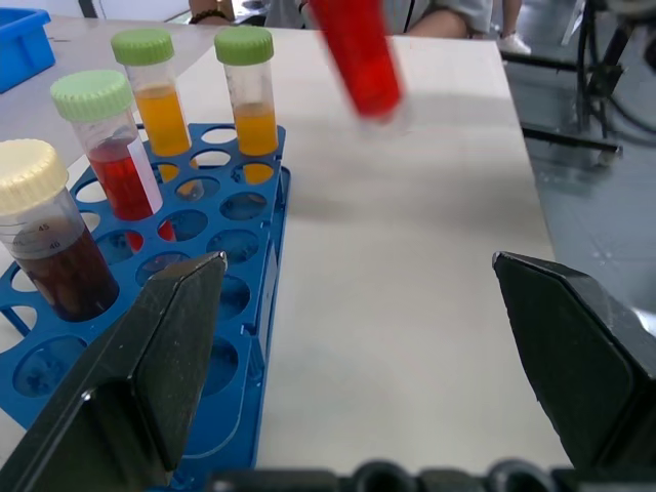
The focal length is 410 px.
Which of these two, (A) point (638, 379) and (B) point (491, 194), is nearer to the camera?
(A) point (638, 379)

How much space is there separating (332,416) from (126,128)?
0.169 metres

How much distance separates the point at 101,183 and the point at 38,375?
98 millimetres

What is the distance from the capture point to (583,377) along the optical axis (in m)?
0.069

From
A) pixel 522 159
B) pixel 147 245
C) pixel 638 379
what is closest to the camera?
pixel 638 379

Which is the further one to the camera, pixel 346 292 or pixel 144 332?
pixel 346 292

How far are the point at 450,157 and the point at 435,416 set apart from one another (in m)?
0.237

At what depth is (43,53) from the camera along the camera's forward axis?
1.644ft

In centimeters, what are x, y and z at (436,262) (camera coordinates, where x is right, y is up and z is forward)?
(7.0, -1.0, 26.1)

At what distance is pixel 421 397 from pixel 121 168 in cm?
18.7

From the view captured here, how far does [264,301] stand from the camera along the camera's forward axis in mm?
203

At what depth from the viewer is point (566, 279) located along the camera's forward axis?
76mm

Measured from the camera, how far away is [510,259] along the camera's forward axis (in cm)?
9.3

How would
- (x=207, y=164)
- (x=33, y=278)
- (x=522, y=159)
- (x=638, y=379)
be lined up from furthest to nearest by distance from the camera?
(x=522, y=159), (x=207, y=164), (x=33, y=278), (x=638, y=379)

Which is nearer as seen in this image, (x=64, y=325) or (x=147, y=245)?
(x=64, y=325)

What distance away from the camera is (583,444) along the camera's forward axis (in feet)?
0.230

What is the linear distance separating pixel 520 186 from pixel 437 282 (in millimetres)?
135

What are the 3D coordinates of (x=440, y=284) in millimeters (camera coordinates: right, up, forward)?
(69, -23, 247)

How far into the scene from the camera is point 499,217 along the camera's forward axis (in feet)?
0.966

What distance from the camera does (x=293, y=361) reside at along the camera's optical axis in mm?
210

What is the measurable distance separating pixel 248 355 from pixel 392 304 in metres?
0.101

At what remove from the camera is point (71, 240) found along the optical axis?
0.517 feet

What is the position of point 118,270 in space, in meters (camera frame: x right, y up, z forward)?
(-0.104, -0.011, 0.200)
